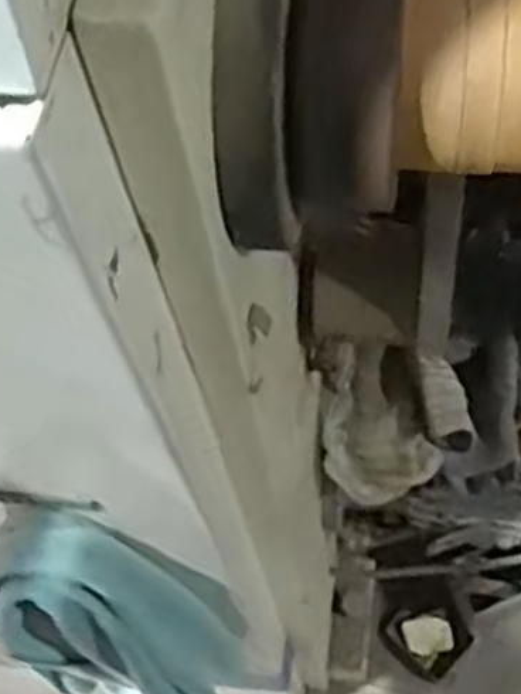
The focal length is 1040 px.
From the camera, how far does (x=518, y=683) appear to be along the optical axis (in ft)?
4.450

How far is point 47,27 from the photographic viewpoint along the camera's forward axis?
10.85 inches

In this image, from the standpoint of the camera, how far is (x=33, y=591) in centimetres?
56.9

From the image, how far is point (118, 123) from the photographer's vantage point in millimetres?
336

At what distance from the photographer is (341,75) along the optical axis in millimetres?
380

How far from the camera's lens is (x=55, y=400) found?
0.562 meters

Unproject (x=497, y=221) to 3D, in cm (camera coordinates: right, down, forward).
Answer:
(21.5, -11.4, 92.2)

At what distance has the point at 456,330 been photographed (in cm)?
88.1

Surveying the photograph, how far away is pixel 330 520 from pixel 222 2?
29.12 inches

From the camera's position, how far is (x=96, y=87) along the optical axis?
0.317m

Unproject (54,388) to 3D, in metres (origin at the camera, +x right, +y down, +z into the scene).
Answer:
(-0.107, 0.021, 0.560)

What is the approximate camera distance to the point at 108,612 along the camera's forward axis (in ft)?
2.024

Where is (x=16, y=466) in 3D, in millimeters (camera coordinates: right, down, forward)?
(-127, 62, 567)
